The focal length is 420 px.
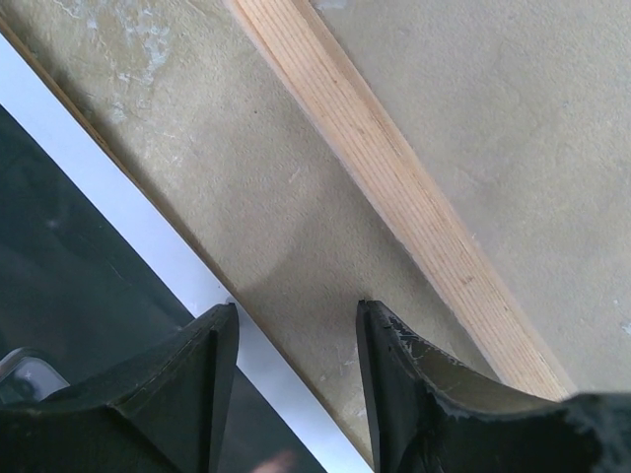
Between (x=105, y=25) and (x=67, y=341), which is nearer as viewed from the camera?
(x=105, y=25)

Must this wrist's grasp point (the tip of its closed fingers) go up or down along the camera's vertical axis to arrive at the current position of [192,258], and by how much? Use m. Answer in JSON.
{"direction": "up", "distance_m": 0.019}

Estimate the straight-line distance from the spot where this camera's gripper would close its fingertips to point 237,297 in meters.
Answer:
0.023

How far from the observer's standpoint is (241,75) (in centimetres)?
13.2

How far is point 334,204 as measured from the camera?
0.462 ft

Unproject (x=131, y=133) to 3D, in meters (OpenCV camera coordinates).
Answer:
(-0.060, -0.034, 0.139)

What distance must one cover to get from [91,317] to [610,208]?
0.184 meters

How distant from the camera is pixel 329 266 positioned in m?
0.147

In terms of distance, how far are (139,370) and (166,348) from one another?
1.4 centimetres

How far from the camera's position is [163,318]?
0.503 feet

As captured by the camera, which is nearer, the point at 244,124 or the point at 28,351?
the point at 244,124

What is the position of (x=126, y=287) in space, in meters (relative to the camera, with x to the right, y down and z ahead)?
(-0.067, 0.018, 0.151)

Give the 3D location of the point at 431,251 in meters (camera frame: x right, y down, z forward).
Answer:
(0.039, 0.005, 0.142)

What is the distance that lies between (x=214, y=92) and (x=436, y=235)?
0.279ft

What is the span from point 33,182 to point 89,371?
0.238 ft

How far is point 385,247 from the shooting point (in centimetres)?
14.4

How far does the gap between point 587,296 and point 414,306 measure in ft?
0.197

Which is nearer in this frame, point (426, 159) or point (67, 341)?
point (426, 159)

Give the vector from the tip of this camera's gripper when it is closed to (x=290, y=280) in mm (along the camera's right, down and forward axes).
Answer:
(-4, -11, 1)

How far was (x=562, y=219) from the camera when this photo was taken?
0.138 metres

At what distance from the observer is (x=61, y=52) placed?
133mm

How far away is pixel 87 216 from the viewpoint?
144 mm

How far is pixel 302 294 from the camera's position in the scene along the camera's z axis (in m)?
0.150

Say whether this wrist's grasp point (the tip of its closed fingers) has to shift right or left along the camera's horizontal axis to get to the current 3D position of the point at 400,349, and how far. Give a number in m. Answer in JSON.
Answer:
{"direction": "right", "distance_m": 0.025}

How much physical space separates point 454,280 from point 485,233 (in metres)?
0.019
